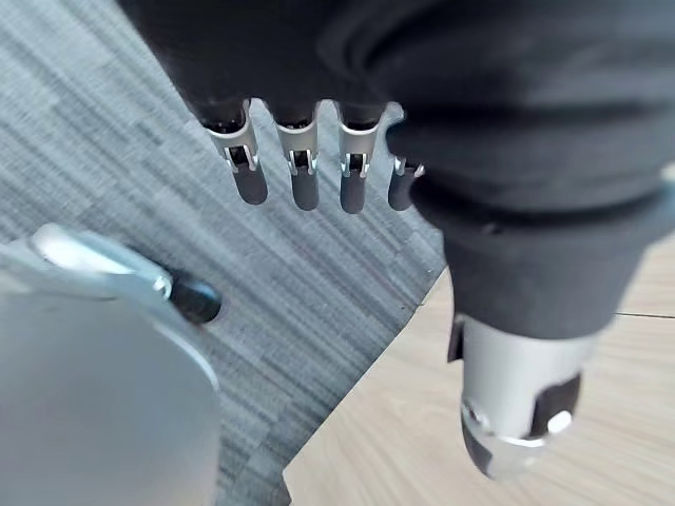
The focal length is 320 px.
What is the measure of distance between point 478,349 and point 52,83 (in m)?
0.710

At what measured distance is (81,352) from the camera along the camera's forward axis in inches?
7.52

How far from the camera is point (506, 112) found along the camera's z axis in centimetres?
3.5

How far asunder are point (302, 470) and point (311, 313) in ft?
0.917

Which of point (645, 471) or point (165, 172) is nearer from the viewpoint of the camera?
point (645, 471)

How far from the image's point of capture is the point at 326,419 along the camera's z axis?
2.086 feet

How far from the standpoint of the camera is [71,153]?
49.6cm

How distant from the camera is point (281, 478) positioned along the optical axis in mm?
597

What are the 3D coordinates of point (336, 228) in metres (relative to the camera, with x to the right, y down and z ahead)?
(-0.021, -0.071, 0.661)

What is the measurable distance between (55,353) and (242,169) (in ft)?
0.491

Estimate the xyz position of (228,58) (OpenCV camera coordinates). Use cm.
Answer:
(-2.3, -3.9, 6.1)

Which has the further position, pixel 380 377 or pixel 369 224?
pixel 369 224

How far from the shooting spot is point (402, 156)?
54 mm

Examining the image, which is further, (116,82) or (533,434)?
(116,82)

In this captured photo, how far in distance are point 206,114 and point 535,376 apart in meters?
0.113

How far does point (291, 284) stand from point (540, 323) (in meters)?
0.593

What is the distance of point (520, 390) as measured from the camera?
61 mm

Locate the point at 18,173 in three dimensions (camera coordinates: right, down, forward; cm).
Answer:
(-48.9, -13.2, 47.0)

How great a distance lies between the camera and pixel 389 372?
60.5cm

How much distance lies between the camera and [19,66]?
474 mm

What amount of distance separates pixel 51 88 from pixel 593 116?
2.338 feet

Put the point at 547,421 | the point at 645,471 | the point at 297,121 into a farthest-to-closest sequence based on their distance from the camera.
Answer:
1. the point at 645,471
2. the point at 297,121
3. the point at 547,421

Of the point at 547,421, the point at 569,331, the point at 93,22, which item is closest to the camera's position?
the point at 569,331
